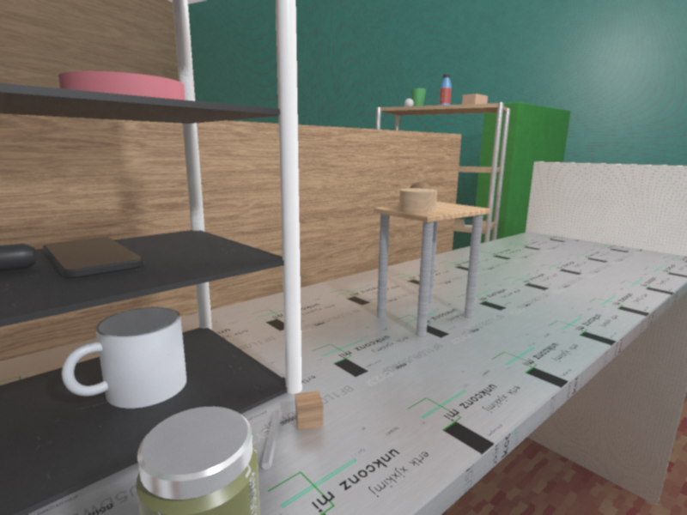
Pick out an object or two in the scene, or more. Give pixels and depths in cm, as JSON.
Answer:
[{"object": "mug", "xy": [135, 358], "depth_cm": 42.4}, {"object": "jar", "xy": [199, 465], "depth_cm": 21.1}, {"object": "cube", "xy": [308, 410], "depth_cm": 41.0}]

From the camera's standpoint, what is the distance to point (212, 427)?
0.240 meters

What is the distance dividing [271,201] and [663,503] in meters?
1.535

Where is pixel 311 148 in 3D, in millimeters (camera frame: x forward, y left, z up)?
(1180, 92, 314)

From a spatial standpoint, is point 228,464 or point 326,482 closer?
point 228,464

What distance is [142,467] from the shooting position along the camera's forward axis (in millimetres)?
211

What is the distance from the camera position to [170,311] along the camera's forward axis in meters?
0.490

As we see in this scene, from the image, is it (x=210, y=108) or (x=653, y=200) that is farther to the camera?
(x=653, y=200)

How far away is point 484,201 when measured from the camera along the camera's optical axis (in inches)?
90.34

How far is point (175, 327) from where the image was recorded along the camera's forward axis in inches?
17.81

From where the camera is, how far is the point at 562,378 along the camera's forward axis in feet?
1.682

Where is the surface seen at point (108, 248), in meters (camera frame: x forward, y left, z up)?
(0.447, 0.255, 0.010)

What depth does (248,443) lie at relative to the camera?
0.753ft

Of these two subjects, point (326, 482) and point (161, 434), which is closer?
point (161, 434)

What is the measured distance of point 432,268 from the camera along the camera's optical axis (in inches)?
29.40

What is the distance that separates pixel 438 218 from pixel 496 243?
2.526 ft

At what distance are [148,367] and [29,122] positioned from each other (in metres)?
0.620

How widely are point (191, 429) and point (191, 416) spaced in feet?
0.041
